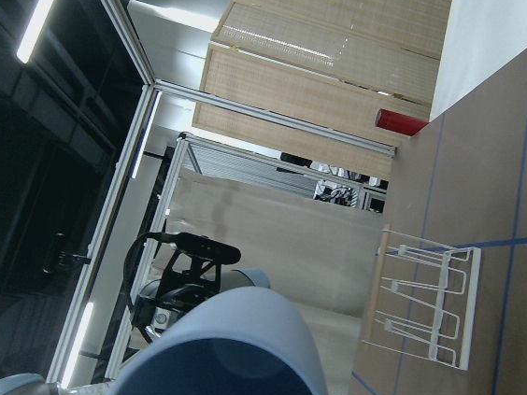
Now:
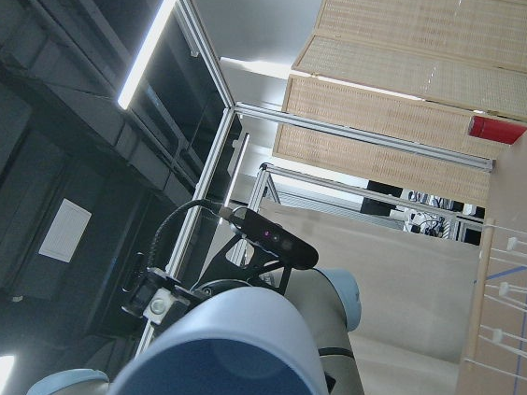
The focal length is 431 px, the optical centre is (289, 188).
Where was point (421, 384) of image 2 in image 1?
[328, 336]
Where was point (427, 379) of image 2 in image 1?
[332, 332]
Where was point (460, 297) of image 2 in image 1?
[363, 259]
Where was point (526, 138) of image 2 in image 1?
[422, 136]
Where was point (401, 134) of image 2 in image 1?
[316, 111]
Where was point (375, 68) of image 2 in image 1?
[294, 43]
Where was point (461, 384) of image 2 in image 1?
[359, 341]
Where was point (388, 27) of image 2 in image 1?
[307, 0]
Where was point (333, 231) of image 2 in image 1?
[251, 201]
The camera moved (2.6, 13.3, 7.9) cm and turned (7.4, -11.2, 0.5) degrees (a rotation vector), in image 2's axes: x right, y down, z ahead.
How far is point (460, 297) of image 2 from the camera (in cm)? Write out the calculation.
In image 1: (363, 259)
Lens distortion: small
With the camera's turn undone = (363, 259) rotated by (-7.4, 11.2, -0.5) degrees = (459, 323)
Shift in y = 323 - 297 = 26 px
Pixels from centre = 323 - 188 = 135 px
Depth = (focal length × move down - pixels from centre × move ahead) / shift = (431 × 13.3 - 135 × 7.9) / 26 = (5732.3 - 1066.5) / 26 = 4665.8 / 26 = 179.5 cm
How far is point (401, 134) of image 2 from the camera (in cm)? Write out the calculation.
In image 1: (316, 111)
Lens distortion: small
With the camera's turn undone = (316, 111) rotated by (-7.4, 11.2, -0.5) degrees = (401, 165)
Shift in y = 165 - 134 = 31 px
Pixels from centre = 165 - 188 = -23 px
Depth = (focal length × move down - pixels from centre × move ahead) / shift = (431 × 13.3 - (-23) × 7.9) / 31 = (5732.3 - (-181.7)) / 31 = 5914 / 31 = 190.8 cm
